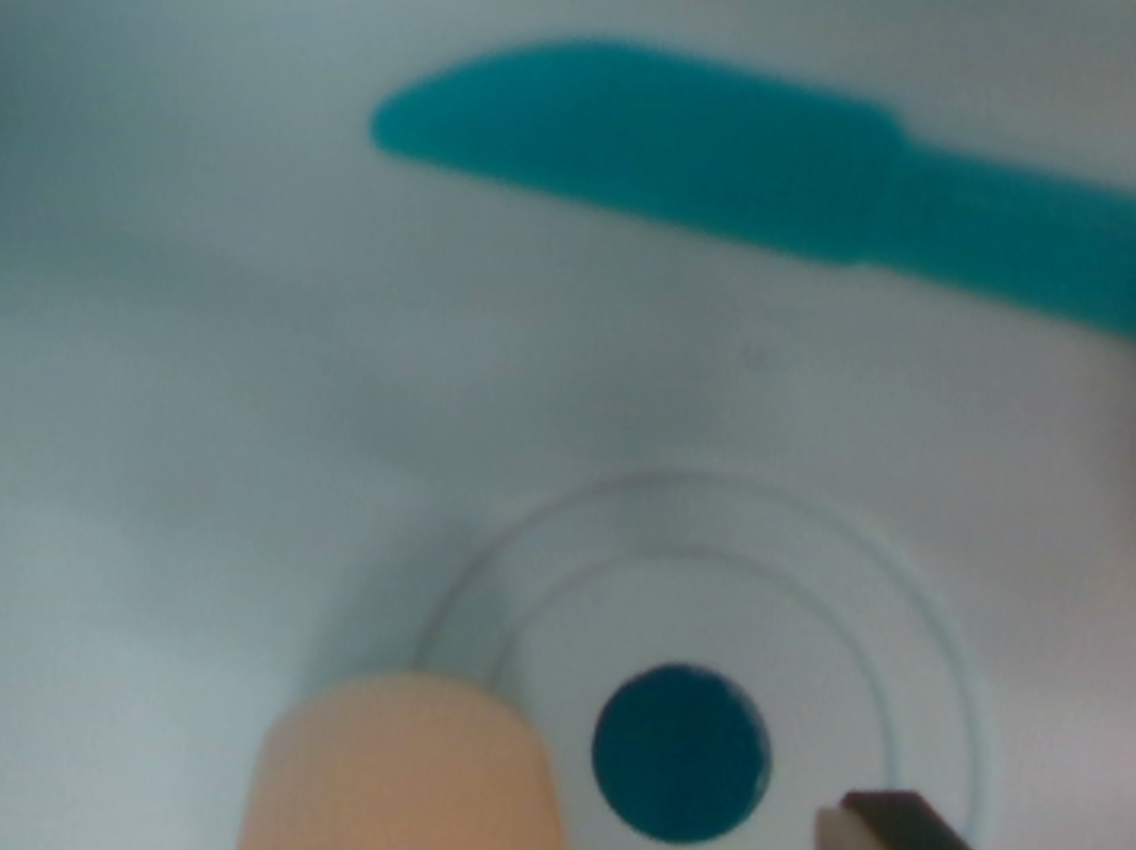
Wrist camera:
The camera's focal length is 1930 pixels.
Before the grasp: does the drain fit within a 4 centimeters grip aperture? Return a boolean.
Answer:
true
The drain — depth? Use a full sentence.
Answer:
From the lens, the drain is about 20.4 centimeters away.
what is distance between the drain near x=679, y=746 and the teal knife near x=676, y=157
Use a full sentence.
Answer:
The distance separating the drain and the teal knife is roughly 6.1 centimeters.
